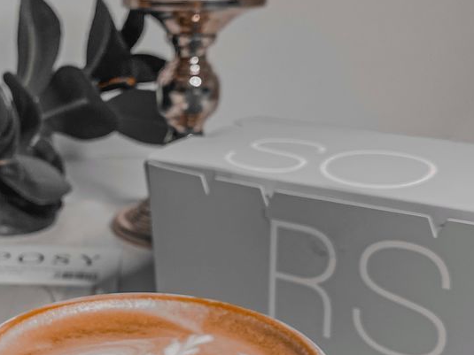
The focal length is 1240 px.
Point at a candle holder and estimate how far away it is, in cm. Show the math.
Pixel: (182, 80)
Opposite edges: (135, 243), (205, 0)
Span in the image = √((205 - 135)² + (243 - 0)²) = 253 px
True span ≈ 14.1 cm
Depth = focal length · true span / span in the image = 1240 · 14.1 / 253 = 69.1 cm
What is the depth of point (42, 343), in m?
0.412
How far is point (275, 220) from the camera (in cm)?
50.7
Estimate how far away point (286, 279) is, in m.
0.514
